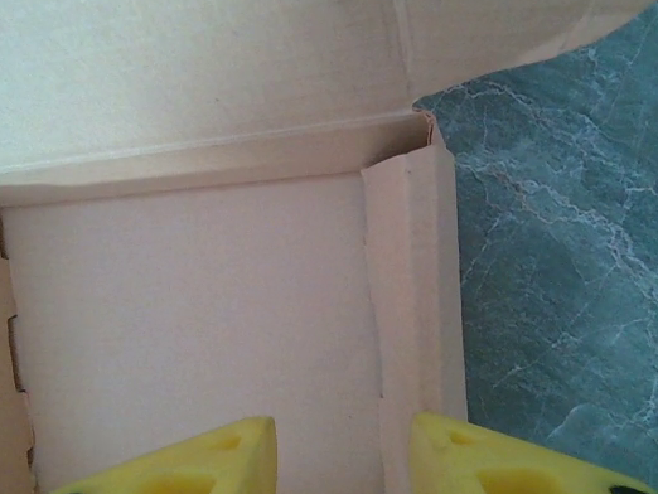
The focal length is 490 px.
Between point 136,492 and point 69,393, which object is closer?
point 136,492

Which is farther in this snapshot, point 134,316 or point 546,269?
point 134,316

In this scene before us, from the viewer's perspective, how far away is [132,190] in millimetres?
146

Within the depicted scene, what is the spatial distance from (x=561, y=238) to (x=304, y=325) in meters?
0.072

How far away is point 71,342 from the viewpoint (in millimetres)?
161

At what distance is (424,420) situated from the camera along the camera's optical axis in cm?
8.5

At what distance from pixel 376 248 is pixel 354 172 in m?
0.023

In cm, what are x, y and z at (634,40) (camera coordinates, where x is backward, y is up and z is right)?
(-11.4, 4.9, 7.2)

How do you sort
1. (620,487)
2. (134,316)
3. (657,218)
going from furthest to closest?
(134,316) > (657,218) > (620,487)

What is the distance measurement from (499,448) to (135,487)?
0.175 feet

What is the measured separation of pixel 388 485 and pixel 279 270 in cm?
6.6

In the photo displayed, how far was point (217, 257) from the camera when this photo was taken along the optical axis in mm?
145

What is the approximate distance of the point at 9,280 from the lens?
0.165 metres

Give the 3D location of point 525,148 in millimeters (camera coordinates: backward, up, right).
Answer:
(-122, 25, 49)

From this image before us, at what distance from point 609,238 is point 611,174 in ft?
0.051

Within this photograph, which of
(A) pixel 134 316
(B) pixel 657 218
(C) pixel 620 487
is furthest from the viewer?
(A) pixel 134 316

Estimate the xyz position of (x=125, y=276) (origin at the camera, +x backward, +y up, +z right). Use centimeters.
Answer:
(-15.4, -0.9, -6.3)

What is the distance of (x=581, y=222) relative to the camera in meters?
0.120

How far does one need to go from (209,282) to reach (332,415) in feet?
0.171

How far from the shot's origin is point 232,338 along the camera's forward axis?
14.6 centimetres

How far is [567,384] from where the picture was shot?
0.406ft

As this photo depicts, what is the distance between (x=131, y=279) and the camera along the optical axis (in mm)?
153
